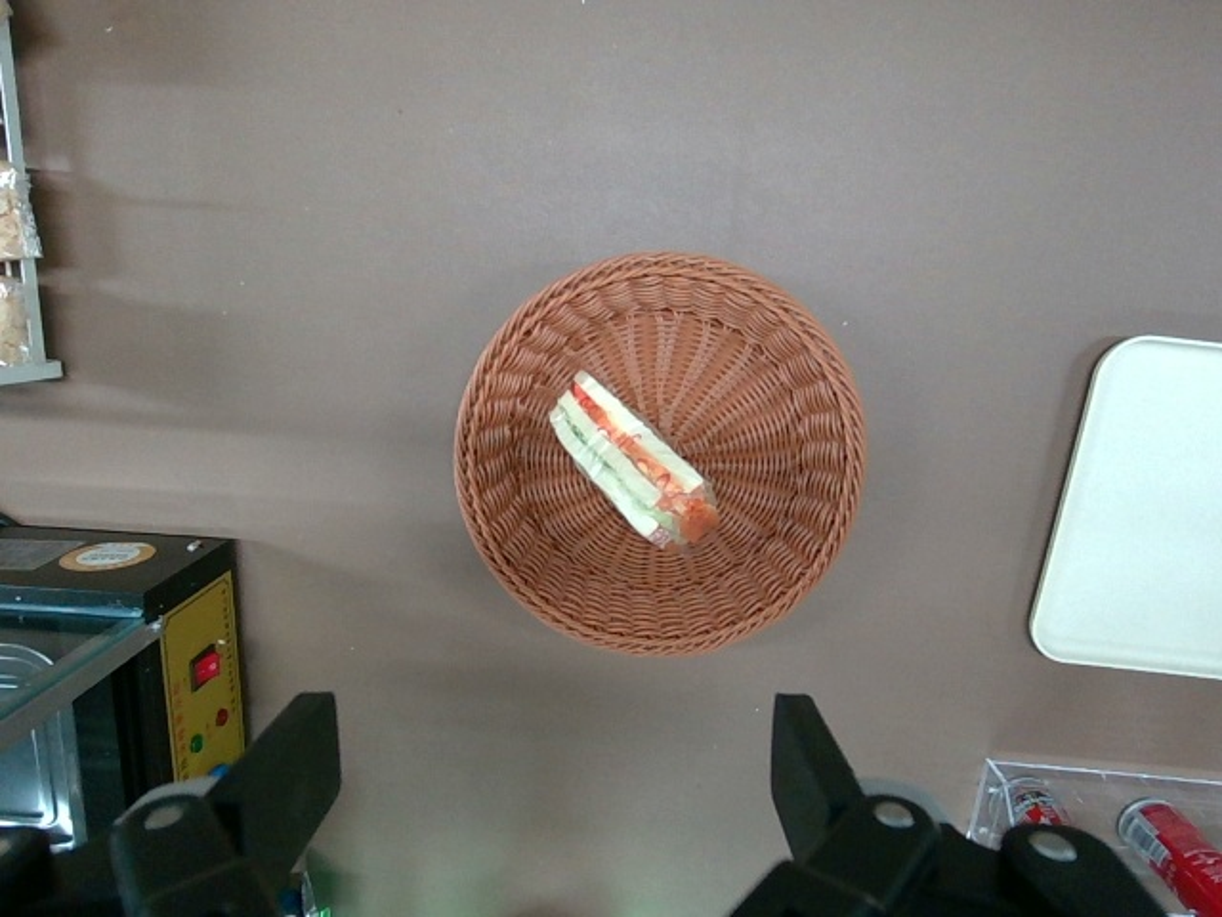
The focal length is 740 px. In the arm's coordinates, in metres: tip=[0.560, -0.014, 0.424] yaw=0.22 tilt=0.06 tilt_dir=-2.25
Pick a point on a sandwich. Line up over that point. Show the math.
Sandwich: at (634, 463)
Spot straight below the gripper: (617, 444)
Gap right in the image: about 0.011 m
Gap up in the image: about -0.010 m
Image right, in the arm's axes = (cos(yaw), sin(yaw)) = (cos(0.22), sin(0.22)) = (0.976, 0.218)
Image up, in the arm's axes = (-sin(yaw), cos(yaw)) = (-0.218, 0.976)
Move = gap right * image right + gap up * image up = 0.011 * (0.976, 0.218) + (-0.010) * (-0.218, 0.976) = (0.013, -0.007) m
Goal = tip + move = (0.560, -0.014) + (0.013, -0.007) = (0.573, -0.021) m
Length of the move = sqrt(0.013^2 + (-0.007)^2) = 0.015 m
Already lined up (within 0.02 m)? 0.015 < 0.02, so yes
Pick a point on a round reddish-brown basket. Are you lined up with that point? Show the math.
Round reddish-brown basket: at (762, 381)
Spot straight below the gripper: (617, 444)
Gap right in the image: about 0.107 m
Gap up in the image: about 0.035 m
Image right, in the arm's axes = (cos(yaw), sin(yaw)) = (cos(0.22), sin(0.22)) = (0.976, 0.218)
Image up, in the arm's axes = (-sin(yaw), cos(yaw)) = (-0.218, 0.976)
Move = gap right * image right + gap up * image up = 0.107 * (0.976, 0.218) + 0.035 * (-0.218, 0.976) = (0.097, 0.057) m
Goal = tip + move = (0.560, -0.014) + (0.097, 0.057) = (0.657, 0.043) m
Length of the move = sqrt(0.097^2 + 0.057^2) = 0.113 m
Lined up (within 0.02 m)? 0.113 >= 0.02, so no
